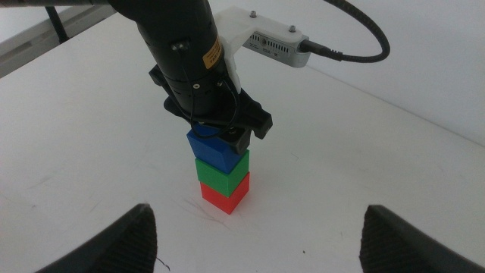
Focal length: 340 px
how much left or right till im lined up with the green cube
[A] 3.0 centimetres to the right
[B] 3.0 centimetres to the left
B
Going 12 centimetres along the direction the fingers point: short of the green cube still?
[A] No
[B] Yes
B
